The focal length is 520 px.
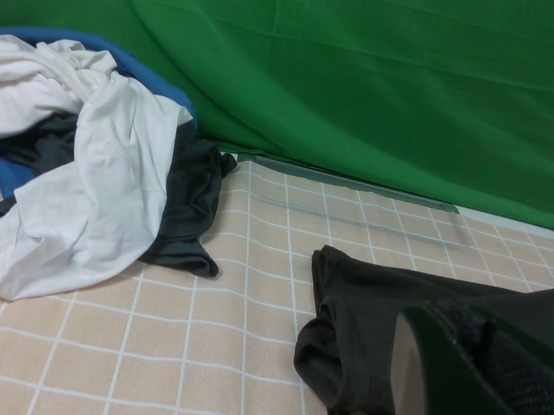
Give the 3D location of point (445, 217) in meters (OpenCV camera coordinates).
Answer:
(0.211, 0.013, 0.675)

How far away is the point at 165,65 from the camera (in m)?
0.60

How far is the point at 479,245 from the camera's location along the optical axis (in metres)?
0.65

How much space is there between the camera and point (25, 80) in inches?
18.85

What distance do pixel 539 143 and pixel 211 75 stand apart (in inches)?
16.20

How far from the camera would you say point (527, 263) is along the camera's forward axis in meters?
0.65

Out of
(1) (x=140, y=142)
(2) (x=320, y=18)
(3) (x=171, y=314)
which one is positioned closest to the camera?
(3) (x=171, y=314)

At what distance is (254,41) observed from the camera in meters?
0.60

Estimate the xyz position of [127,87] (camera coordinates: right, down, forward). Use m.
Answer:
(-0.147, -0.119, 0.507)

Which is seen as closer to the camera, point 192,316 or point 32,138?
point 192,316

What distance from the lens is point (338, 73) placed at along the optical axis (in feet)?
2.03

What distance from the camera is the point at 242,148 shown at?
2.162 ft

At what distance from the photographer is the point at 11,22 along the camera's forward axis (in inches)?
23.99

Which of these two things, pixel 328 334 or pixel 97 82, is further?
pixel 97 82

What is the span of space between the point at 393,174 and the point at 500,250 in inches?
6.10

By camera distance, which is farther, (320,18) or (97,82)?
(320,18)

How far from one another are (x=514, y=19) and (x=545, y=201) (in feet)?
0.83

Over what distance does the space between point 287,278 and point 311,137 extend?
0.22 meters

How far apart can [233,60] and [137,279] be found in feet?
0.96

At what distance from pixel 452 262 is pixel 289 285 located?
21.4cm

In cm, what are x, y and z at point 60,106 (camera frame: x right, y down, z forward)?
(-20.4, -9.5, 48.1)

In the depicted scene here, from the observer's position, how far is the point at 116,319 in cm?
40.1

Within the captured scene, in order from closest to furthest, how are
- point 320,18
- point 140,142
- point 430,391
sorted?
1. point 430,391
2. point 140,142
3. point 320,18
